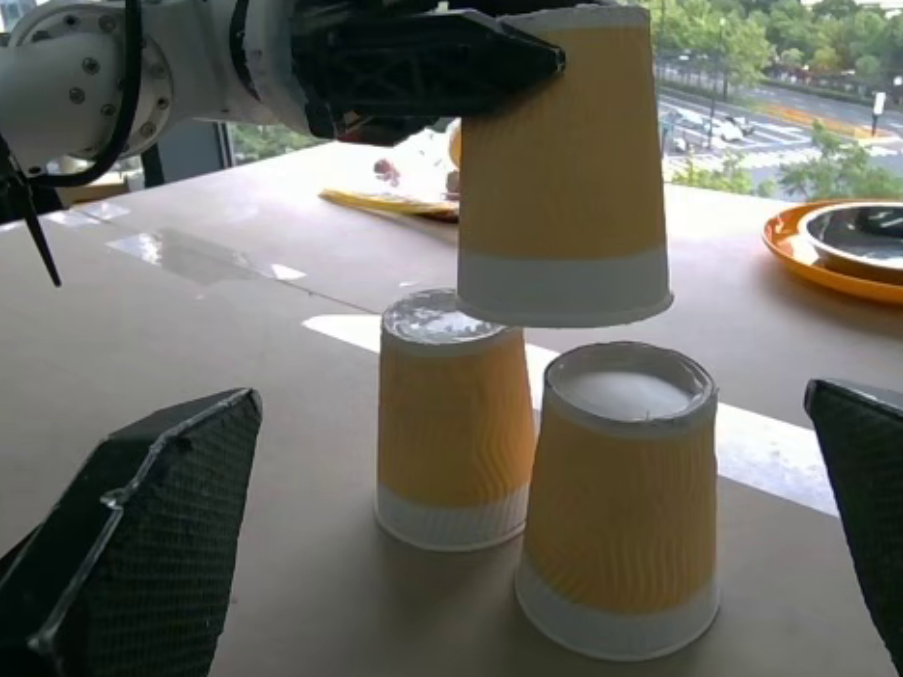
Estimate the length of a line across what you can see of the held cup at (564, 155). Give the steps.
Real size: about 6.0 cm
Edge pixels: (462, 155), (660, 155)
Size in pixels = 660 - 462 = 198 px
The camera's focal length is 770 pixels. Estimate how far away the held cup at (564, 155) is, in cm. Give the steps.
Depth = focal length * real size / size in pixels = 770 * 6.0 / 198 = 23.3 cm
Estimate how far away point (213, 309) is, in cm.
52.1
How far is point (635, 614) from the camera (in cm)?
24.4
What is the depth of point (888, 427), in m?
0.084
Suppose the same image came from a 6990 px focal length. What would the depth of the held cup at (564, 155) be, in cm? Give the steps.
Depth = focal length * real size / size in pixels = 6990 * 6.0 / 198 = 211.8 cm
